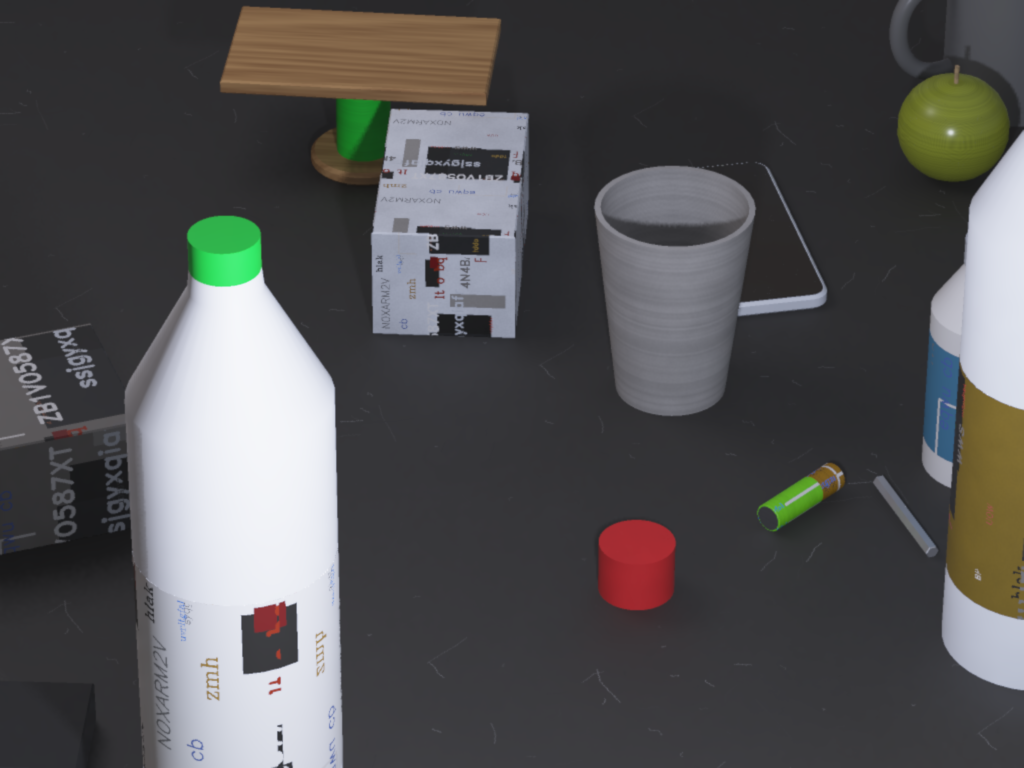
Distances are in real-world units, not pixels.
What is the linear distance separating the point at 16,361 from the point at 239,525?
0.377m

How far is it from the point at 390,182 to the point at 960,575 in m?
0.426

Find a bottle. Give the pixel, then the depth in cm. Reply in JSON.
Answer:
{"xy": [234, 524], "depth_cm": 194.3}

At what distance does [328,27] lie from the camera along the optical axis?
2.552 m

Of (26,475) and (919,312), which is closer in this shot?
(26,475)

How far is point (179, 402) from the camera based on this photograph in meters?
1.925

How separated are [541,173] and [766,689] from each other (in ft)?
1.560

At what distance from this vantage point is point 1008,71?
8.479 ft

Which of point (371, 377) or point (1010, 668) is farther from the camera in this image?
point (371, 377)

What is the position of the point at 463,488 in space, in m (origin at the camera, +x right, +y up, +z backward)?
(-0.024, -0.052, -2.309)

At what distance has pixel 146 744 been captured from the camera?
6.698ft

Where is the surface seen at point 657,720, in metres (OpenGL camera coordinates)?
(0.067, -0.155, -2.154)

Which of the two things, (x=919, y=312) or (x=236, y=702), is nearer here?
(x=236, y=702)

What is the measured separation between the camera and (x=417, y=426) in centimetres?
235.4

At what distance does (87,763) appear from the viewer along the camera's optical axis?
2126mm

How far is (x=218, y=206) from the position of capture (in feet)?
8.301

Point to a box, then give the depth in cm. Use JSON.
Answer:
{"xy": [450, 224], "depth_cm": 239.7}

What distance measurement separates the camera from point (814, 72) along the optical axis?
8.705 feet

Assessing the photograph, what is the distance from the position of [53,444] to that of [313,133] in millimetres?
411
